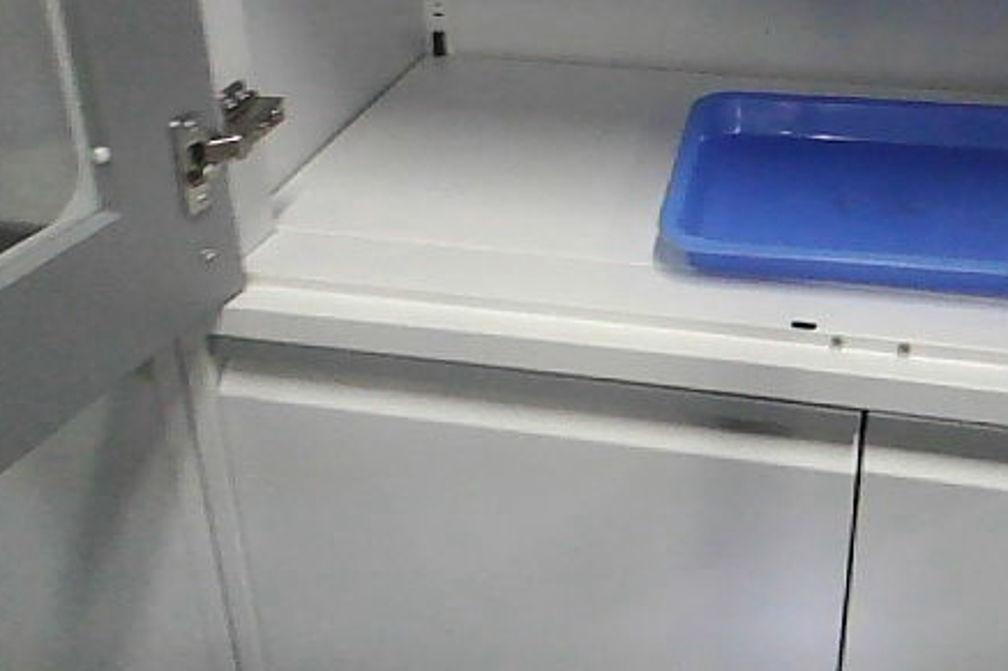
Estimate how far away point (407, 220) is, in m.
0.816
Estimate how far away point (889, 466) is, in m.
0.701
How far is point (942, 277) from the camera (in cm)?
73.1
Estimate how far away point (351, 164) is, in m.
0.895
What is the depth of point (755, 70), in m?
1.079
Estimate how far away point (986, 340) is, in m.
0.682
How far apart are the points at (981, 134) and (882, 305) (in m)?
0.263
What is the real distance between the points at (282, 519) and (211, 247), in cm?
24.7
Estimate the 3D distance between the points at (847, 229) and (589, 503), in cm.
26.0
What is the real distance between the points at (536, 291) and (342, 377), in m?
0.153
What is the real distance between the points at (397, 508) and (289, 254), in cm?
19.6
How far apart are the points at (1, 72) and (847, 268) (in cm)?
55.0
